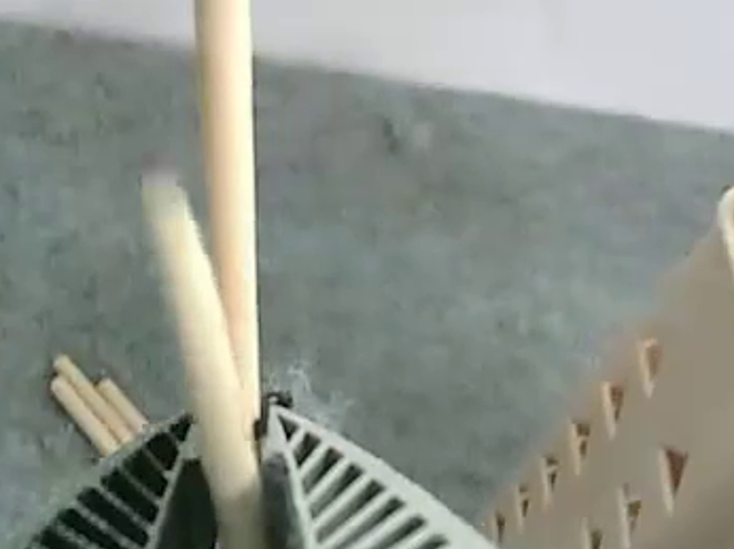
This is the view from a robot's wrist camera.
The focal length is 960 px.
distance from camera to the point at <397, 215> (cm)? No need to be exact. 42
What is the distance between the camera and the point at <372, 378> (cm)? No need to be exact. 35
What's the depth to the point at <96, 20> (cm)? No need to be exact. 42
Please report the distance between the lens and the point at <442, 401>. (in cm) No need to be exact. 35
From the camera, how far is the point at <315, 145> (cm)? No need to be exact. 43
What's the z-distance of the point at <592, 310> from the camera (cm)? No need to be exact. 41
